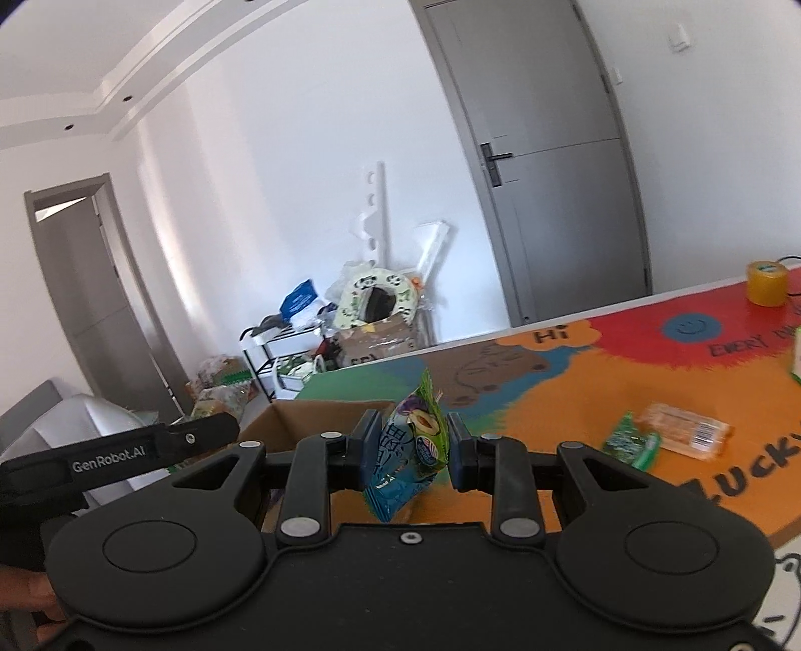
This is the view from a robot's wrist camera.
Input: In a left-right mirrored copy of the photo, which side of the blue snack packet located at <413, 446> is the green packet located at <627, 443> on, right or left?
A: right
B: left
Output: B
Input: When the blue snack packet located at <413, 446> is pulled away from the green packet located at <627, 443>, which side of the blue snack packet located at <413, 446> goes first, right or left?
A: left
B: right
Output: A
